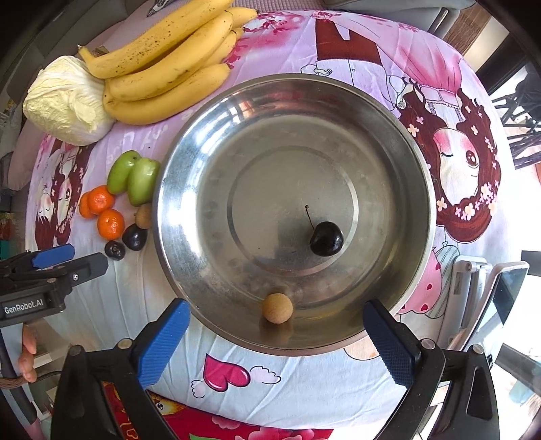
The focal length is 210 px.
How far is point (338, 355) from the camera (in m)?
0.17
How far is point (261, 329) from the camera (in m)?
0.17
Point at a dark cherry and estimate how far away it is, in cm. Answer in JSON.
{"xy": [326, 238], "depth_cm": 15.4}
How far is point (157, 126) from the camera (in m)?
0.20
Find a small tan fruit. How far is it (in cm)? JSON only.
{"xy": [277, 307], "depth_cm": 16.6}
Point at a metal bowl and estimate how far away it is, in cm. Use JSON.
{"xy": [418, 159], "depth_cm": 13.3}
